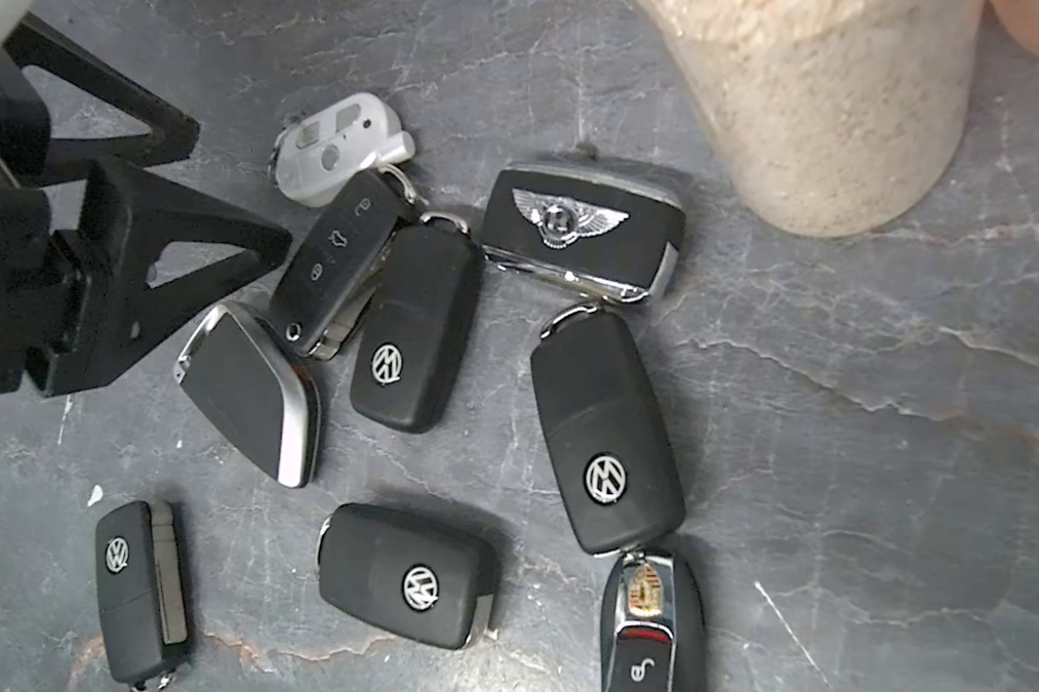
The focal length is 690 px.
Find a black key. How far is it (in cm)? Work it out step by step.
Position in the image: (432, 276)
Opposite edges: (388, 427), (449, 216)
Apparent span = sqrt((449 - 388)**2 + (427 - 216)**2) = 220 px
Actual span ~ 6.9 cm
Depth = focal length * actual span / apparent span = 690 * 6.9 / 220 = 21.6 cm
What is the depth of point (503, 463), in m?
0.225
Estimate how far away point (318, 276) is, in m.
0.242
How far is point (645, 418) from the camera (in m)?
0.193
